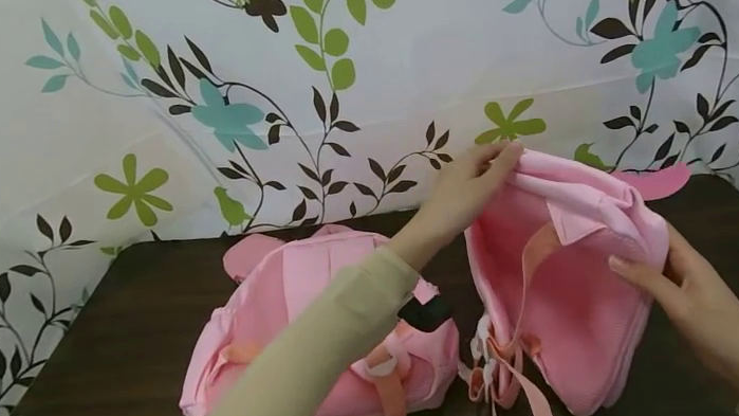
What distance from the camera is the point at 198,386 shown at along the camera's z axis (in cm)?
54.7

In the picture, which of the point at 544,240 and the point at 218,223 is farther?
the point at 218,223

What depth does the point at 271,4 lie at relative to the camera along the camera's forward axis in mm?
500

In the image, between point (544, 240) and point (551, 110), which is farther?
point (551, 110)

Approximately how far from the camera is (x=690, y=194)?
719 mm

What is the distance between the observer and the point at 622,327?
0.407 metres

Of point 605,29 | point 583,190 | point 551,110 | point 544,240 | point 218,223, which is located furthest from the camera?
point 218,223

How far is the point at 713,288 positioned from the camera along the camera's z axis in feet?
1.138

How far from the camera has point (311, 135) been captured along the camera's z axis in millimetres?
626

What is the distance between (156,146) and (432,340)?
0.482m

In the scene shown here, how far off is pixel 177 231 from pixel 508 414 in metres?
0.595

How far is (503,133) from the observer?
66.3 cm

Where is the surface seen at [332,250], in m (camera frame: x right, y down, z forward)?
(-0.051, 0.065, 0.697)

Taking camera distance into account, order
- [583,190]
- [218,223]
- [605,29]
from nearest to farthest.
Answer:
[583,190]
[605,29]
[218,223]

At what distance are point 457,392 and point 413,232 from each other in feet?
0.790

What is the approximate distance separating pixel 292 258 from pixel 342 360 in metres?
0.314

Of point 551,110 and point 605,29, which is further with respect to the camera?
point 551,110

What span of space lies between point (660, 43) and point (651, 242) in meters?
0.359

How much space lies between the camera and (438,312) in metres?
0.456

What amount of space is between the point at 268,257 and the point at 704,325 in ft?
1.744

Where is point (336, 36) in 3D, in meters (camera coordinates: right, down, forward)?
(-0.037, -0.210, 0.523)

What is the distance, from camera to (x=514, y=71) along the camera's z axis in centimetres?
56.9

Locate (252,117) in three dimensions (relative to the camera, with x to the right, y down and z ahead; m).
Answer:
(-0.149, -0.129, 0.619)
